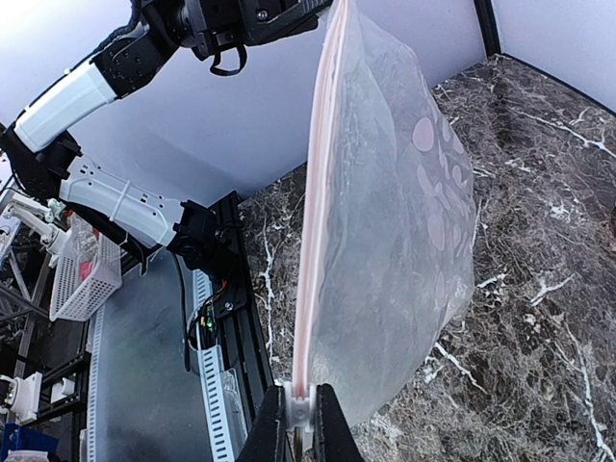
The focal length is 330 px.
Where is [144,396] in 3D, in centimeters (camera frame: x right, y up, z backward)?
(-28.6, -30.5, -51.5)

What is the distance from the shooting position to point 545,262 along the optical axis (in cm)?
32.8

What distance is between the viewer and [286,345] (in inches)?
17.73

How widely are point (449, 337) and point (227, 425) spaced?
325mm

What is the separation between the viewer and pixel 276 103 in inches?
24.22

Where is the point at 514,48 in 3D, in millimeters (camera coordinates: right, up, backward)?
(489, 415, -558)

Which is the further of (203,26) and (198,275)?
(198,275)

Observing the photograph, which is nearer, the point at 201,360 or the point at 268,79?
the point at 201,360

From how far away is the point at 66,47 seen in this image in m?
0.427

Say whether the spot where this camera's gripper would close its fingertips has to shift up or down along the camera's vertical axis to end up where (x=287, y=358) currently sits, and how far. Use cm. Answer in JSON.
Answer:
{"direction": "down", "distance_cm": 12.4}

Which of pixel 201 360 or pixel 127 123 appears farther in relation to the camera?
pixel 127 123

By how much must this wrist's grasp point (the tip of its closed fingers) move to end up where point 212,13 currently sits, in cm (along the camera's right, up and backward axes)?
(-5.7, 19.4, -8.5)

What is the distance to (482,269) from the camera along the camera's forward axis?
0.370 meters

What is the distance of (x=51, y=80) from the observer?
452mm

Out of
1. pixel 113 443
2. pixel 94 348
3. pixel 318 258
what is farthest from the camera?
pixel 94 348

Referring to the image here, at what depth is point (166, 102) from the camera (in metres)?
0.556

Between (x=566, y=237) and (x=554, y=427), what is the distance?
0.233 meters

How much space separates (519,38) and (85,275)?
1.158 metres

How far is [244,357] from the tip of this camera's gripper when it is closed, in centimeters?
40.9

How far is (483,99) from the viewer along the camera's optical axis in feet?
1.743

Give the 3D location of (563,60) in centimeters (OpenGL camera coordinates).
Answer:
(51.1, 33.1, -43.3)

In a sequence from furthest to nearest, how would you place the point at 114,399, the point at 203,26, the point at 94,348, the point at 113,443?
1. the point at 94,348
2. the point at 114,399
3. the point at 113,443
4. the point at 203,26

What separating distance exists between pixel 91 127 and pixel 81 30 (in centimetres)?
19.3

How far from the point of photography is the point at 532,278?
328mm

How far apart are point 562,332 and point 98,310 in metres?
0.973

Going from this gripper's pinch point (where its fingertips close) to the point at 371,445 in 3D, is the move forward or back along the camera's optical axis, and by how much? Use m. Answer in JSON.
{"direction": "forward", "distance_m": 0.222}

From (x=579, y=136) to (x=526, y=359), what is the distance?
1.214ft
